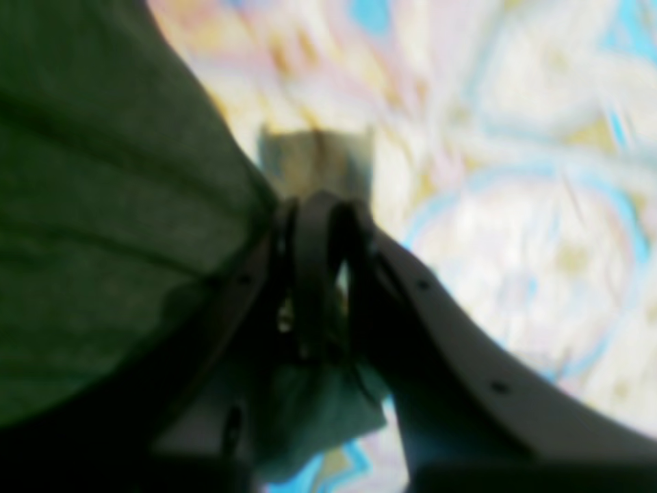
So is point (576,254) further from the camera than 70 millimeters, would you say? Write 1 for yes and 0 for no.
1
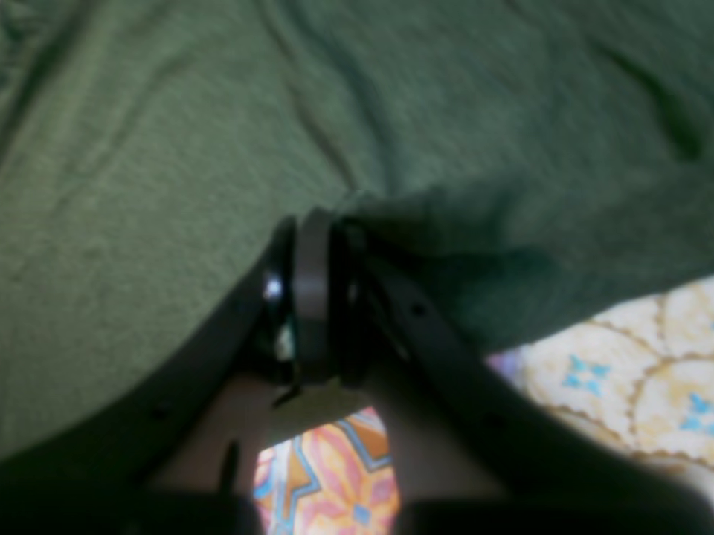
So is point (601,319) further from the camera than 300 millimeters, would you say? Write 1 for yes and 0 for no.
0
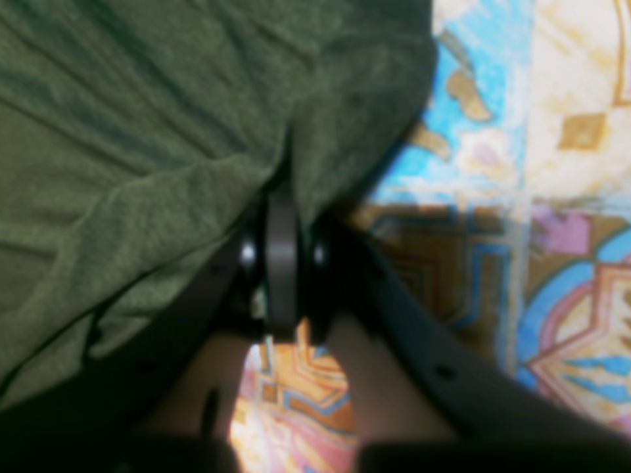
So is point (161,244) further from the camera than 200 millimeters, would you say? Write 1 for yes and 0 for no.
0
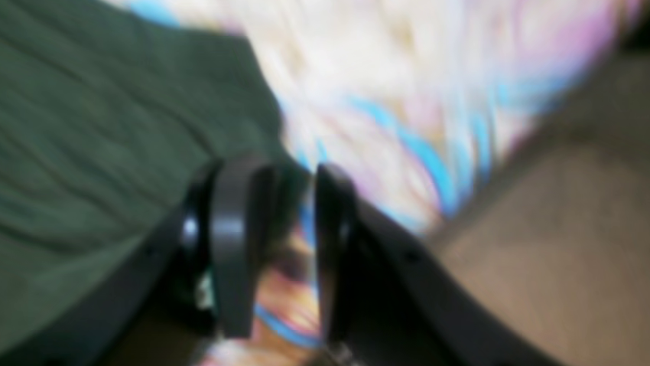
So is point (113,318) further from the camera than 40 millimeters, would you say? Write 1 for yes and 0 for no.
1
